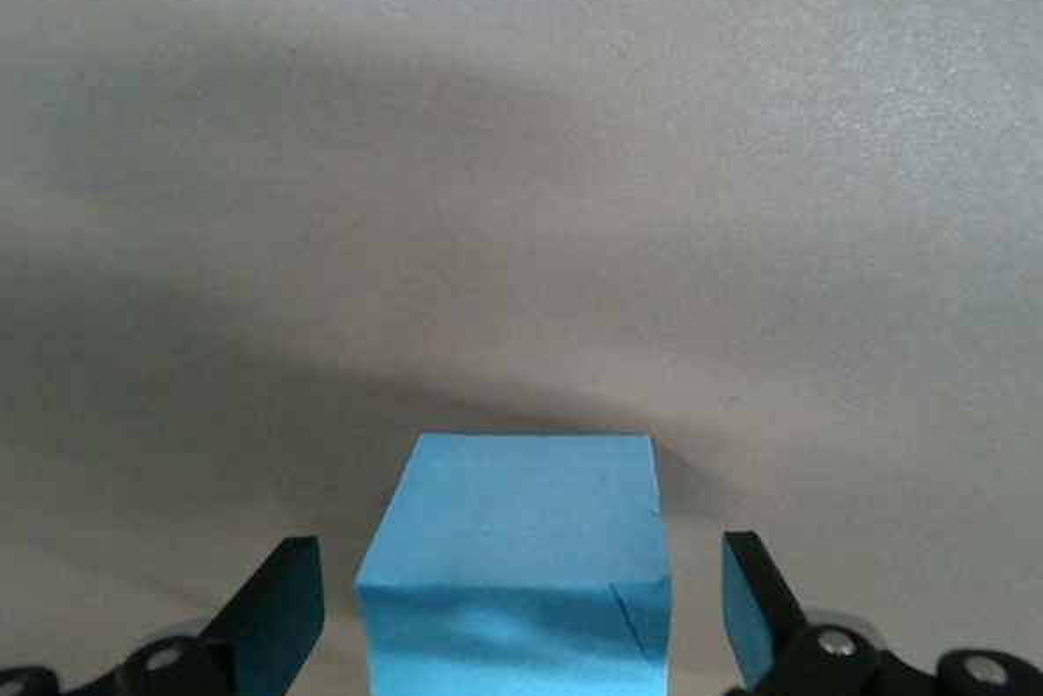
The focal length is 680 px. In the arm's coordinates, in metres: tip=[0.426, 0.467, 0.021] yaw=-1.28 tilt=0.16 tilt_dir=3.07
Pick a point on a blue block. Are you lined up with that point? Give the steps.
Blue block: pixel (515, 578)
Going straight down, the gripper lands at: (523, 548)
Offset right in the picture ≈ 0.003 m
Offset up in the picture ≈ 0.019 m (as if seen from straight overhead; perspective puts the point's pixel below the landing spot)
Picture right, in the arm's axes = (cos(yaw), sin(yaw)) = (cos(-1.28), sin(-1.28)) = (0.287, -0.958)
Picture up, in the arm's axes = (-sin(yaw), cos(yaw)) = (0.958, 0.287)
Move = offset right * picture right + offset up * picture up = 0.003 * (0.287, -0.958) + 0.019 * (0.958, 0.287) = (0.019, 0.003) m
New position = tip + move = (0.426, 0.467) + (0.019, 0.003) = (0.445, 0.470) m
Length of the move = sqrt(0.019^2 + 0.003^2) = 0.019 m
Lined up (within 0.02 m)? 0.019 < 0.02, so yes
